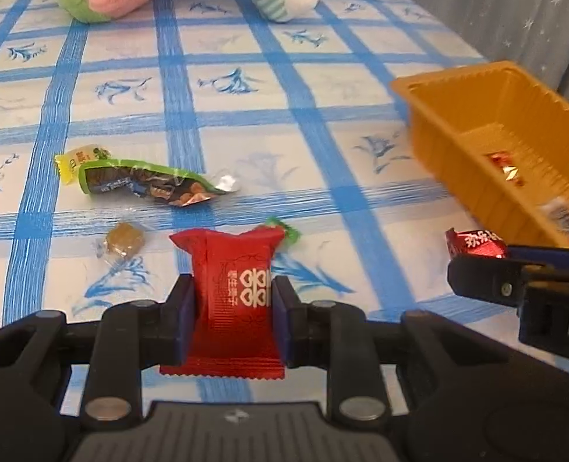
> How far is the spot at (48, 84) from me, looking through this camera?
[A] 0.379 m
[B] 0.183 m
A
> How far is the spot at (296, 165) from me, looking through this camera?
[A] 0.519 m
[B] 0.355 m
B
> How far is the spot at (447, 11) from me, looking through this camera?
[A] 0.560 m
[B] 0.230 m
[C] 0.359 m
[D] 0.875 m
D
> How far is the spot at (37, 10) from me, looking through this camera?
[A] 0.504 m
[B] 0.234 m
[C] 0.343 m
A
> How far is the spot at (421, 262) from me, looking through this camera?
[A] 0.307 m
[B] 0.659 m
A
> How far is the spot at (212, 31) from me, looking through this camera?
[A] 0.899 m
[B] 0.495 m
[C] 1.634 m
[D] 0.272 m
B
> How far from the camera would you say the spot at (484, 362) is?
[A] 0.082 m
[B] 0.019 m
[C] 0.040 m
A
> Find the real distance, not the image one, between the spot at (37, 10) and the spot at (447, 11).
[A] 1.207 m
[B] 0.861 m
[C] 0.614 m
[D] 1.692 m
B
